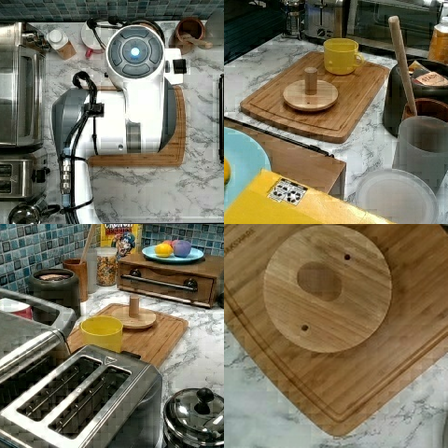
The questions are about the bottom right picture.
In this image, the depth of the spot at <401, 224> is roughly 49.2 centimeters.
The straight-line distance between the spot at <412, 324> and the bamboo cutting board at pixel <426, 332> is 1.9 centimeters.
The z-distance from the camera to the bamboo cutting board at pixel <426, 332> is 48.1 centimeters.
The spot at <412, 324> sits 48.4 centimeters from the camera.
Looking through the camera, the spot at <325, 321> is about 47.9 centimeters away.
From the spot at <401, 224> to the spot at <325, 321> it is 14.4 centimeters.
